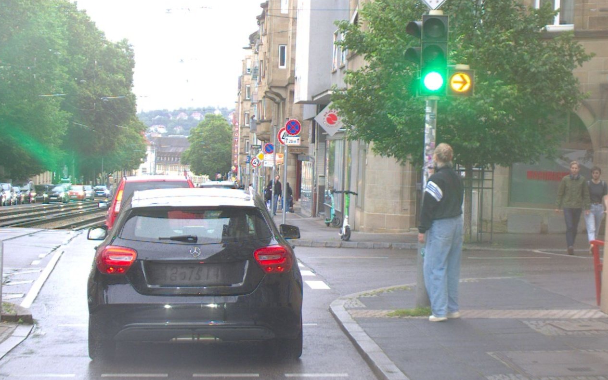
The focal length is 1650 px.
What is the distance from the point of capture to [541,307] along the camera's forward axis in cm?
1756

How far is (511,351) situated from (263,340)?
2.16 metres

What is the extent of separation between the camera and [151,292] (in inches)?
504

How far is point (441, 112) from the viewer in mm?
34472

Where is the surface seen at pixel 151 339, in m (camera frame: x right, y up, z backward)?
(-1.18, -1.16, -12.78)

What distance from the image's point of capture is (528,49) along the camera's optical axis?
3542 cm

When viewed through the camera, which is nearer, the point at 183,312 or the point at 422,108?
the point at 183,312

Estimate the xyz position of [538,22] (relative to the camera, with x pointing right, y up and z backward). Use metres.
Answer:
(5.02, 3.57, -35.64)

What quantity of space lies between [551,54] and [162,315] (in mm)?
24212

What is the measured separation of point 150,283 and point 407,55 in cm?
2281

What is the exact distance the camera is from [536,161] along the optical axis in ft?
117

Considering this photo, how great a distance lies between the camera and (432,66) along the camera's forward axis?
38.2 meters

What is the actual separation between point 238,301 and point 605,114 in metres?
28.5

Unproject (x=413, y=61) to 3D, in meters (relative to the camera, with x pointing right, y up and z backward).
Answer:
(2.30, 2.70, -34.97)

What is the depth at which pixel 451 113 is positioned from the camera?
114 feet

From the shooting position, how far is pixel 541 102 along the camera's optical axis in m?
35.1

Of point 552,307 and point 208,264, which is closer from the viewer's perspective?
point 208,264

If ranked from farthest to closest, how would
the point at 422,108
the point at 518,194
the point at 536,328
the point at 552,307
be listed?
the point at 518,194, the point at 422,108, the point at 552,307, the point at 536,328

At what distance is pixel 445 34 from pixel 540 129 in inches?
115

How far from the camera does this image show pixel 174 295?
12.8 metres

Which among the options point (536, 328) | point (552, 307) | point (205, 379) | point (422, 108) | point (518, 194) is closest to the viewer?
point (205, 379)

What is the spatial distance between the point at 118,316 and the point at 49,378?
711mm

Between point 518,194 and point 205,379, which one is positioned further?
point 518,194
